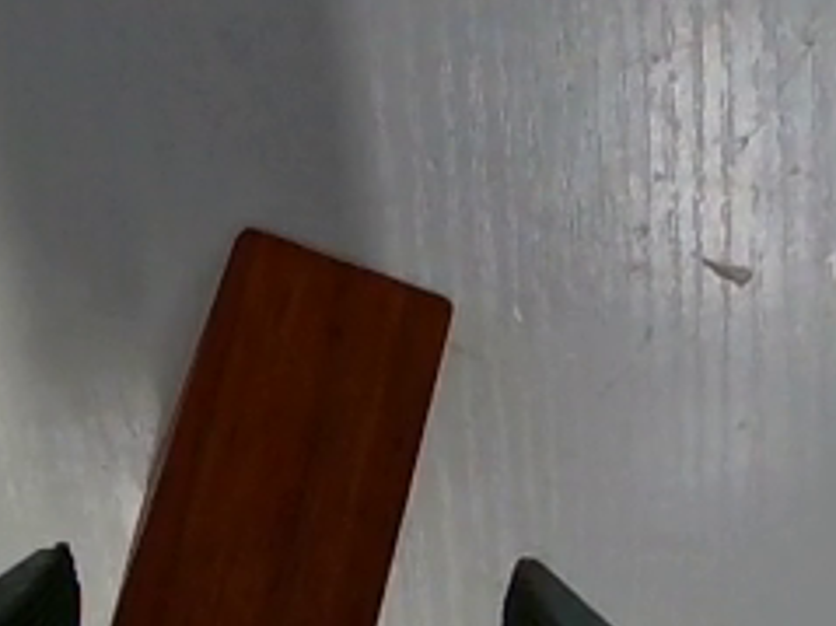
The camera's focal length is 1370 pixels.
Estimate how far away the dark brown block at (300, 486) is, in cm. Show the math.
True size: about 3.0 cm
Endpoints: (166, 448), (401, 516)
Size in pixels = sqrt((401 - 166)^2 + (516 - 448)^2) = 245 px
Distance = focal length * true size / size in pixels = 1370 * 3.0 / 245 = 16.8 cm
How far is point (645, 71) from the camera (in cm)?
16.8
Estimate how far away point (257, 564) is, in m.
0.16
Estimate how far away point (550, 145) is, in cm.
17.1
